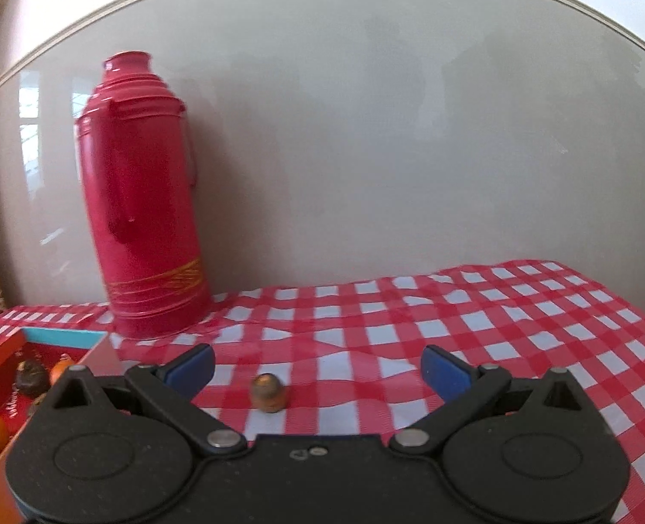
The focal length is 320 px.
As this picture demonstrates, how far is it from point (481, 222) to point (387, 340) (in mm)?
279

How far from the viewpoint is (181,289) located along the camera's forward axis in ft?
1.155

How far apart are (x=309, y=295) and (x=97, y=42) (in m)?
0.579

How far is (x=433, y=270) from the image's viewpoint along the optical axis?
18.80 inches

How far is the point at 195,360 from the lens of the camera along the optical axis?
0.356 feet

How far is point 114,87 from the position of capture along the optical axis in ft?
0.858

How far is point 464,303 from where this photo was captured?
0.359 m

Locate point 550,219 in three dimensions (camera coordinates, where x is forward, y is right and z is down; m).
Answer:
(0.455, 0.403, -0.078)

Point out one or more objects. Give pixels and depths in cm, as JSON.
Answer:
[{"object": "small brown fruit", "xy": [267, 392], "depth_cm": 22.1}, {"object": "red-checked cloth", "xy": [497, 324], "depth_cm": 30.5}, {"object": "tall red thermos", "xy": [143, 220], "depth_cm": 30.5}, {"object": "box", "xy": [61, 337], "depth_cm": 24.9}]

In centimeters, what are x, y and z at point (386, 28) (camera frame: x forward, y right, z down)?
(37.1, 9.5, -34.5)

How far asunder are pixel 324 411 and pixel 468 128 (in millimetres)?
430

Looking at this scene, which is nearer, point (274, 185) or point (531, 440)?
point (531, 440)

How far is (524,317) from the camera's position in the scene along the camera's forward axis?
0.309 metres

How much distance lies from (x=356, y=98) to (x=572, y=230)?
455mm

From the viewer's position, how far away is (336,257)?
47.1 cm

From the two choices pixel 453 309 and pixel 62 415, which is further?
pixel 453 309

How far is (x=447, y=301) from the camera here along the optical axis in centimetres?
36.8

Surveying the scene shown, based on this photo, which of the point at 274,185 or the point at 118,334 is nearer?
the point at 118,334
